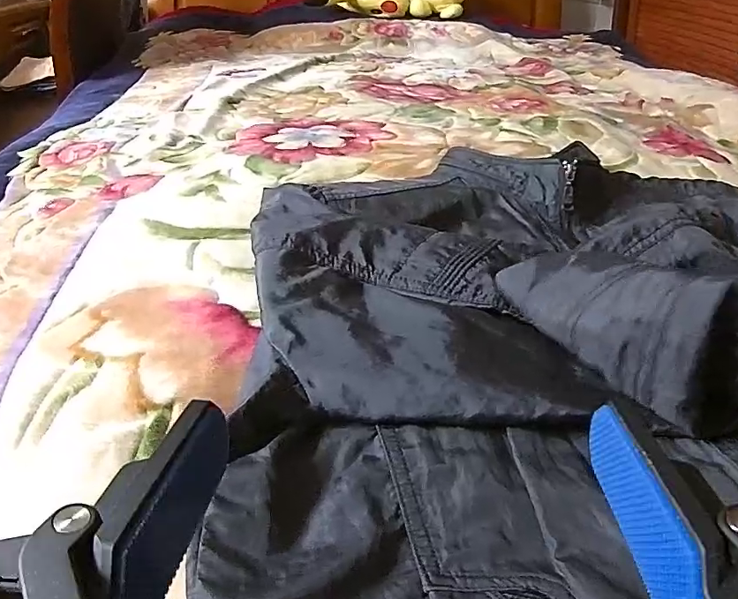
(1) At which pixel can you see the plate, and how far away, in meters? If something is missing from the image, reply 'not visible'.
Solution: not visible
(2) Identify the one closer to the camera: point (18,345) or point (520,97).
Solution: The nearer one is point (18,345).
